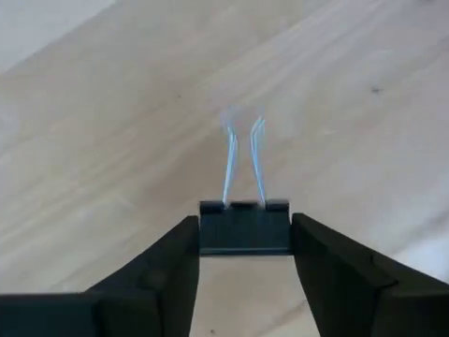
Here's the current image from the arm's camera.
Prompt: Euclidean distance, fingertips → the black binder clip at pixel column 243, row 229? In cm, please. Leave out the unit.
Response: 1.0

